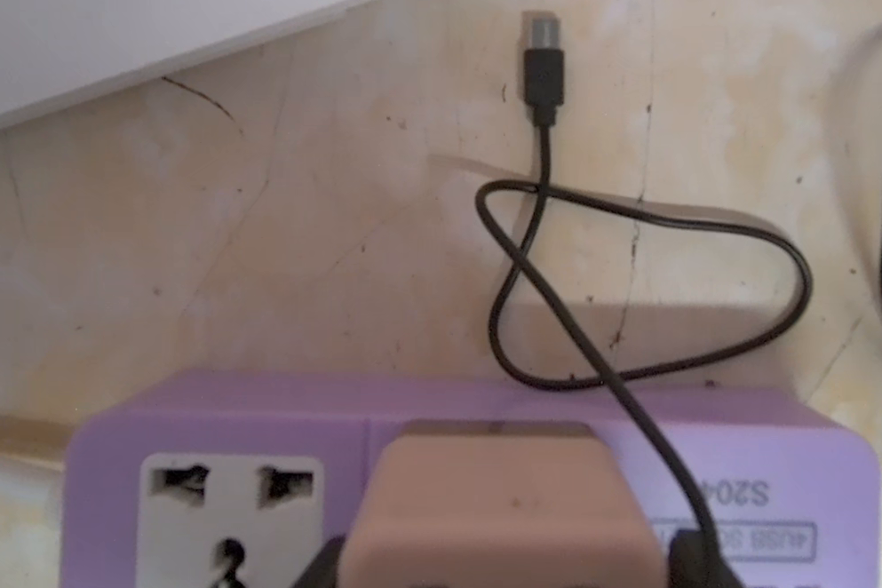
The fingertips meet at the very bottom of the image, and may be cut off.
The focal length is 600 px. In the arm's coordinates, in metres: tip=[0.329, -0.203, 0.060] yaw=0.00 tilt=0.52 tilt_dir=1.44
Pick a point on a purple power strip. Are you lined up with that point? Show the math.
Purple power strip: pixel (790, 473)
Going straight down, the gripper lands at: (508, 564)
Offset right in the image: about 0.056 m
Offset up in the image: about 0.006 m
Image right, in the arm's axes = (cos(yaw), sin(yaw)) = (cos(0.00), sin(0.00)) = (1.000, 0.000)
Image up, in the arm's axes = (-sin(yaw), cos(yaw)) = (0.000, 1.000)
Move = offset right * image right + offset up * image up = 0.056 * (1.000, 0.000) + 0.006 * (0.000, 1.000) = (0.056, 0.006) m
Target = tip + move = (0.329, -0.203) + (0.056, 0.006) = (0.385, -0.197) m
Distance to move = sqrt(0.056^2 + 0.006^2) = 0.056 m
Lined up (within 0.02 m)? 0.056 >= 0.02, so no
